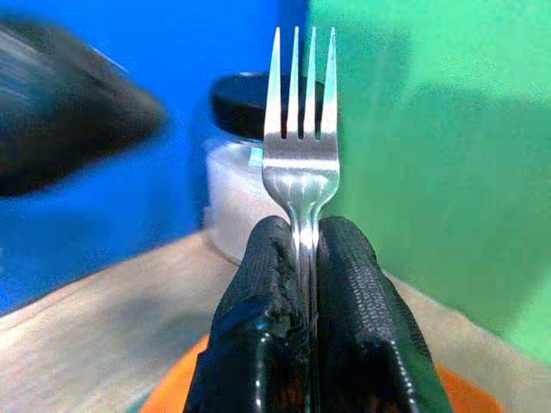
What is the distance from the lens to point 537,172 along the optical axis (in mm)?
202

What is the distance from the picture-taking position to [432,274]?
0.917 feet

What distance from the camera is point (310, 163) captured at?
0.365ft

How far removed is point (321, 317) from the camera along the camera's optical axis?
7.1 cm

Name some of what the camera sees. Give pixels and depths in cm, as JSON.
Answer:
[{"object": "silver metal fork", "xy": [300, 155], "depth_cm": 11.3}]

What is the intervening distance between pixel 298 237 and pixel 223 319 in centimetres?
3.9

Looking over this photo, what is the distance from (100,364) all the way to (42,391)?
0.115ft

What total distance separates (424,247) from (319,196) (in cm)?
20.2

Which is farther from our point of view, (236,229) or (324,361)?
(236,229)

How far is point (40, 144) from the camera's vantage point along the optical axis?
8.2cm

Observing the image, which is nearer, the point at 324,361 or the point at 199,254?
the point at 324,361

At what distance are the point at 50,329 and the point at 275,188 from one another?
0.258m

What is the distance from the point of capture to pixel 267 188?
0.364ft

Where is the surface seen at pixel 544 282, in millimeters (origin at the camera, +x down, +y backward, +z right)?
(50, -223, 173)

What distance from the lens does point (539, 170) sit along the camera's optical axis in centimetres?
20.1

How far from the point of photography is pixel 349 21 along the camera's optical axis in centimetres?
25.0

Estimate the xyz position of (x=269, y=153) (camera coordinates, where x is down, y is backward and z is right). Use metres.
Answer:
(-0.017, -0.114, -0.002)

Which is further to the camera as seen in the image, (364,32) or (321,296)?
(364,32)
